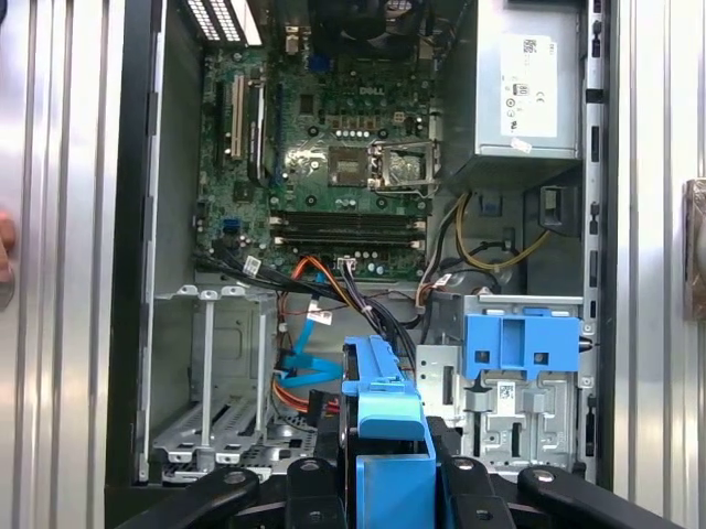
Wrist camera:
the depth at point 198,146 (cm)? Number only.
45.7
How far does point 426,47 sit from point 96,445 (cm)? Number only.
54.2
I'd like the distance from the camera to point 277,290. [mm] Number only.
406
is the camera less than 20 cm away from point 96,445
Nope
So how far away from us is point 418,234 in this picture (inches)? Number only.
17.9
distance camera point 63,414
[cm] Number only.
47.2
